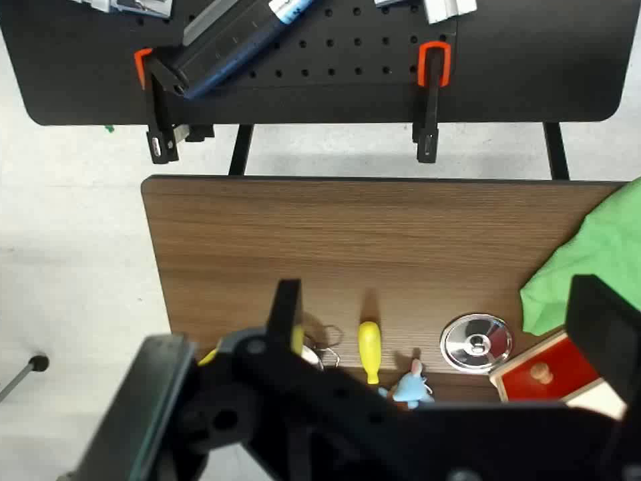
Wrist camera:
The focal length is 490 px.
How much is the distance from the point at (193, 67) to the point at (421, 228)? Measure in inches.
About 12.2 inches apart.
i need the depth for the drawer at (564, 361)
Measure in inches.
Depth: 24.1 inches.
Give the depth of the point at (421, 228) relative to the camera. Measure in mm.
About 594 millimetres from the camera.
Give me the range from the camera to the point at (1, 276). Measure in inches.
Depth: 72.3 inches.
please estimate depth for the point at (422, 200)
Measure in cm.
Roughly 57.8 centimetres from the viewpoint.
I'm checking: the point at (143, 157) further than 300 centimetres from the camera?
no
